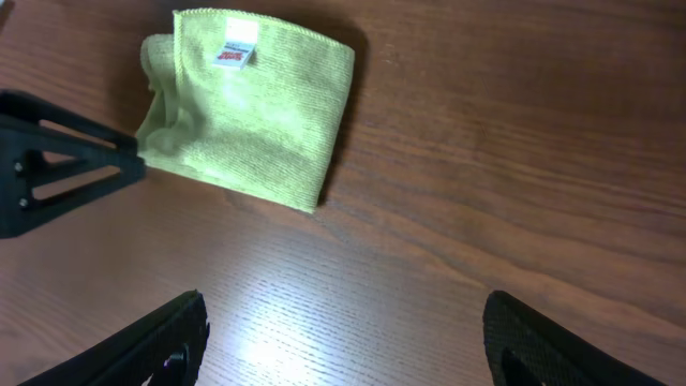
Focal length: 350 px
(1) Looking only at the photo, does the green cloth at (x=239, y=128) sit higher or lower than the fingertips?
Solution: Higher.
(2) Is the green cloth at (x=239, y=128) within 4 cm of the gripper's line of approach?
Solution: no
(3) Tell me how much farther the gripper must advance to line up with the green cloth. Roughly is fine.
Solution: 19 cm forward.
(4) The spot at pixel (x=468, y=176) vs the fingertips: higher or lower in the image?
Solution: Higher.
